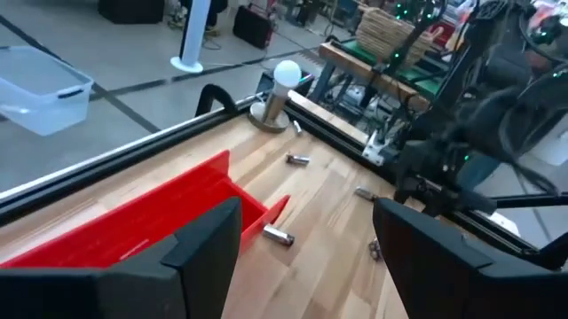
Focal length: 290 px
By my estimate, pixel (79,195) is 36.1 cm from the camera.
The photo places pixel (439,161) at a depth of 40.8 cm.
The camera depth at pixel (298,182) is 55.4 cm.
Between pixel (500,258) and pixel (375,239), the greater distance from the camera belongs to pixel (375,239).
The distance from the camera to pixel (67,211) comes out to 33.9 cm.
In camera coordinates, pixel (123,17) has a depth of 291.2 cm.
